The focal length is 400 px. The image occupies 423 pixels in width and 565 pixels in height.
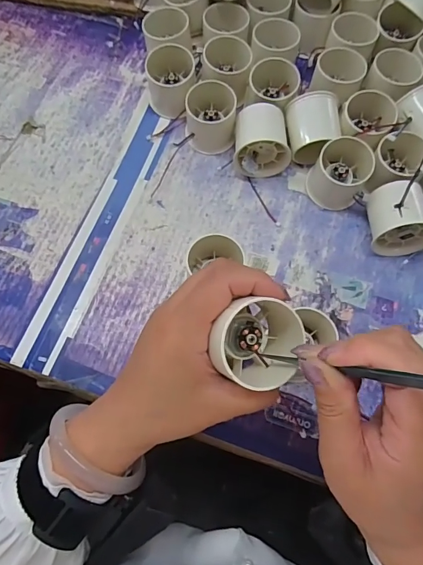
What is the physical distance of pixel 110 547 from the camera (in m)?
0.274

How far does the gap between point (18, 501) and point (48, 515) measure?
21 millimetres

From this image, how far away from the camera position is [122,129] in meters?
0.455

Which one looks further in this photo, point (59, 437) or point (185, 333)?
point (59, 437)

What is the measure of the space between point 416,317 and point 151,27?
1.348 feet

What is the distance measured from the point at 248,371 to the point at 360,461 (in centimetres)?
8.0

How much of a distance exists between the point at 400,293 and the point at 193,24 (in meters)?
0.367

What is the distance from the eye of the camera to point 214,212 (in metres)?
0.419

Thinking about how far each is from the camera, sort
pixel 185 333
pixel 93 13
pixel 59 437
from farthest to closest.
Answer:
pixel 93 13 > pixel 59 437 > pixel 185 333

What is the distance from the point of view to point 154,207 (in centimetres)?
42.1

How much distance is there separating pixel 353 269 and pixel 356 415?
223mm

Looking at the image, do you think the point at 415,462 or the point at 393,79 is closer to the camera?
the point at 415,462

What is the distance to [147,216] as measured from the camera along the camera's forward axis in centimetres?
41.7

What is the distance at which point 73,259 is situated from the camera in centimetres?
40.1

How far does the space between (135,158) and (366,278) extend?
0.892 feet

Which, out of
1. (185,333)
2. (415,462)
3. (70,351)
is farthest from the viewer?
(70,351)

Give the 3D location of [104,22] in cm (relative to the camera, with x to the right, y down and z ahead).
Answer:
(-13.7, -33.4, 51.8)

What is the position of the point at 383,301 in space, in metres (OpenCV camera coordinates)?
(0.163, 0.018, 0.383)

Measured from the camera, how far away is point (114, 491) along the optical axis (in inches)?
10.01

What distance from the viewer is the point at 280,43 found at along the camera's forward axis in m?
0.440

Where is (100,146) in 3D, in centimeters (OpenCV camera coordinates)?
(-12.3, -15.1, 44.7)

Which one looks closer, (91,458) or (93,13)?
(91,458)

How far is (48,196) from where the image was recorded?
1.401 ft
